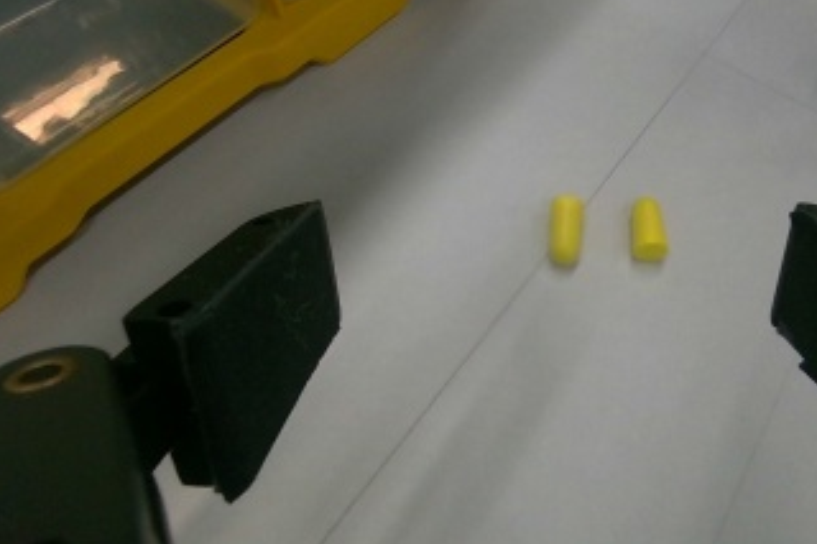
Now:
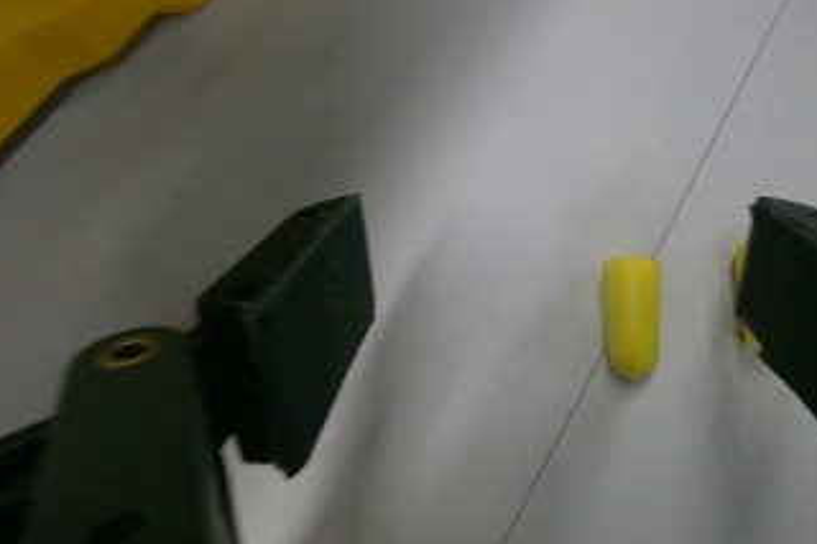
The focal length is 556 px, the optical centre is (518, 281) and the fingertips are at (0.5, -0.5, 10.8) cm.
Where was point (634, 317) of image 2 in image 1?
[565, 226]
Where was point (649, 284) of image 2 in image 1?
[576, 210]
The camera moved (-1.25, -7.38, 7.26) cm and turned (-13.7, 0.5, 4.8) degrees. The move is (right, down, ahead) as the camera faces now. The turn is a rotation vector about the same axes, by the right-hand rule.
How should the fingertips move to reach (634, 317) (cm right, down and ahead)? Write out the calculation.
Same point in image 1: (565, 226)
Lens distortion: small
With the camera's turn undone = (565, 226) rotated by (13.7, -0.5, -4.8) degrees = (552, 82)
Parallax in y = 82 - 317 = -235 px
Pixels from centre = 82 - 281 = -199 px
Depth = (focal length * move down - pixels from centre * move ahead) / parallax = (556 * (-7.38) - (-199) * 7.26) / (-235) = (-4103.28 - (-1444.74)) / (-235) = -2658.54 / (-235) = 11.3 cm
Right of the camera = (x - centre x) * depth / focal length = (634 - 518) * 11.3 / 556 = 2.4 cm
Down from the camera = (y - centre y) * depth / focal length = (317 - 281) * 11.3 / 556 = 0.7 cm
From the fingertips = (right, down, depth) - fingertips = (2.4, 0.7, 11.3) - (0.5, -0.5, 10.8) = (1.9, 1.2, 0.5) cm
Would closing now pinch that exact spot? maybe
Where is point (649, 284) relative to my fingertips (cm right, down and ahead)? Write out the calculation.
Same point in image 1: (576, 210)
Lens distortion: small
With the camera's turn undone = (576, 210) rotated by (13.7, -0.5, -4.8) degrees = (562, 63)
Parallax in y = 63 - 284 = -221 px
Pixels from centre = 63 - 281 = -218 px
Depth = (focal length * move down - pixels from centre * move ahead) / parallax = (556 * (-7.38) - (-218) * 7.26) / (-221) = (-4103.28 - (-1582.68)) / (-221) = -2520.6 / (-221) = 11.4 cm
Right of the camera = (x - centre x) * depth / focal length = (649 - 518) * 11.4 / 556 = 2.7 cm
Down from the camera = (y - centre y) * depth / focal length = (284 - 281) * 11.4 / 556 = 0.1 cm
From the fingertips = (right, down, depth) - fingertips = (2.7, 0.1, 11.4) - (0.5, -0.5, 10.8) = (2.2, 0.6, 0.6) cm
Would closing now pinch that exact spot? maybe
